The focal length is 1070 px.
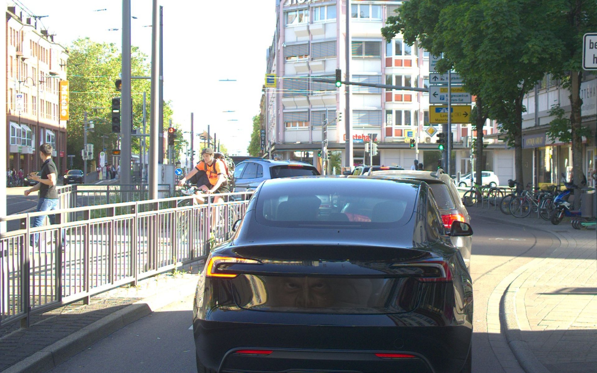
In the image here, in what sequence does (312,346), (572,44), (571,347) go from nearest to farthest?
(312,346)
(571,347)
(572,44)

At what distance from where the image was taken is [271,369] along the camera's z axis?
251 inches

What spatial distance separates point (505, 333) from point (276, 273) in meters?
4.14

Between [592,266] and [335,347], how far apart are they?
425 inches

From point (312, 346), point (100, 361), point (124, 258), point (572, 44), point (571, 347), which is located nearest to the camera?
point (312, 346)

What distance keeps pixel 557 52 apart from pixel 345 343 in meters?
22.6

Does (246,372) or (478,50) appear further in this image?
(478,50)

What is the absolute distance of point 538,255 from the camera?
18.1m

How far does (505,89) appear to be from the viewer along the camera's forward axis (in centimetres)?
3295

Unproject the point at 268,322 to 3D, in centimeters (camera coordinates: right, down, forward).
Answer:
(-17, 83, 637)

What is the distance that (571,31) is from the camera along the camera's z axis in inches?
1146

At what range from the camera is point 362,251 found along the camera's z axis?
640cm

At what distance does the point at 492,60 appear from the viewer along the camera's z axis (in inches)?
1154

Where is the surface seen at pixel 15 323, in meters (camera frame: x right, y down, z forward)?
(-2.23, 1.11, 8.44)

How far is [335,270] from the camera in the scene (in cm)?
631

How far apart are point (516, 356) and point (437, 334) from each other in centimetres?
291

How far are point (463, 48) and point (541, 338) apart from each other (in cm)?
2570

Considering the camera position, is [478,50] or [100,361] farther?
[478,50]

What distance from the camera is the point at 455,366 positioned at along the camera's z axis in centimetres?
633

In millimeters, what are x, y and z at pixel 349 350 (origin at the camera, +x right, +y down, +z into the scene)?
(312, 990, 6317)

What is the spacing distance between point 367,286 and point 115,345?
11.0 ft

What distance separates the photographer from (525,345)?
9.13m

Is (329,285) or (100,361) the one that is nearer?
(329,285)
